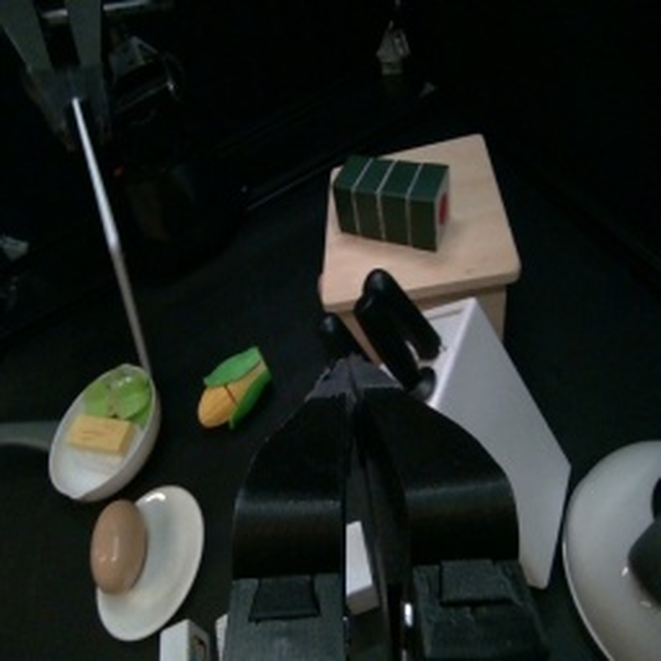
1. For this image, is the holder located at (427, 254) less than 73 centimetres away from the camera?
Yes
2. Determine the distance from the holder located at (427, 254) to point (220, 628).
They're about 27.0 centimetres apart.
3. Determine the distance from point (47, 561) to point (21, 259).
Around 56.0 centimetres, point to point.
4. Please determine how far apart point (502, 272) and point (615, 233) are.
About 21.4 centimetres.
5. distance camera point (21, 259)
Point (21, 259) sits about 77.3 centimetres away.
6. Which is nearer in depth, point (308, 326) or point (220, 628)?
Point (220, 628) is closest.
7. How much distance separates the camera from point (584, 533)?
Around 26.2 centimetres.
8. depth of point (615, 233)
Its depth is about 42.0 centimetres.
